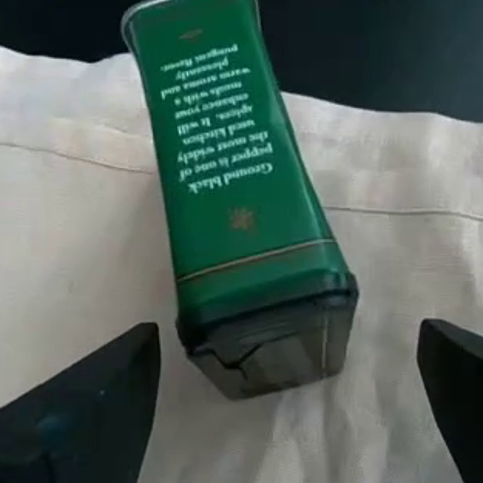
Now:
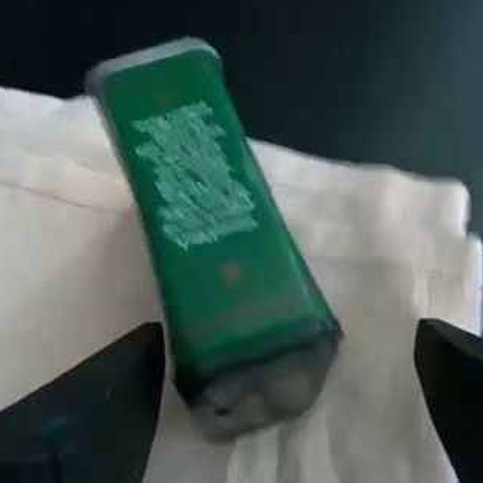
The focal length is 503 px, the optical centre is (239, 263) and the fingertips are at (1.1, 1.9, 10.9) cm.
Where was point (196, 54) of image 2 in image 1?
out of view
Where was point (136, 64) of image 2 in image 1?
out of view
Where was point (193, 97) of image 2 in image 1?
[221, 37]
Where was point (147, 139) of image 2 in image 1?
[173, 83]
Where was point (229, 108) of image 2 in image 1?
[258, 47]
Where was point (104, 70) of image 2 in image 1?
[135, 9]
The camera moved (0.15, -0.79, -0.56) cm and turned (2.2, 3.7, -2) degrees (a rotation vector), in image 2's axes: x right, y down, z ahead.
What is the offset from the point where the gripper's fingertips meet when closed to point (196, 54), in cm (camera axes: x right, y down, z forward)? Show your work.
Same point in image 1: out of view, so can't triangulate
Estimated depth ≈ 12.3 cm
Right of the camera = (x - centre x) × depth / focal length = (196 - 239) × 12.3 / 503 = -1.1 cm
Down from the camera = (y - centre y) × depth / focal length = (54 - 263) × 12.3 / 503 = -5.1 cm
From the fingertips = (right, down, depth) - fingertips = (-1.1, -5.1, 12.3) - (1.1, 1.9, 10.9) = (-2.2, -7.0, 1.4) cm
Between the fingers? no
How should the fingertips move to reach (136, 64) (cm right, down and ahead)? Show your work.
Same point in image 1: out of view, so can't triangulate
Estimated depth ≈ 12.4 cm
Right of the camera = (x - centre x) × depth / focal length = (136 - 239) × 12.4 / 503 = -2.5 cm
Down from the camera = (y - centre y) × depth / focal length = (64 - 263) × 12.4 / 503 = -4.9 cm
From the fingertips = (right, down, depth) - fingertips = (-2.5, -4.9, 12.4) - (1.1, 1.9, 10.9) = (-3.6, -6.8, 1.5) cm
Between the fingers? no
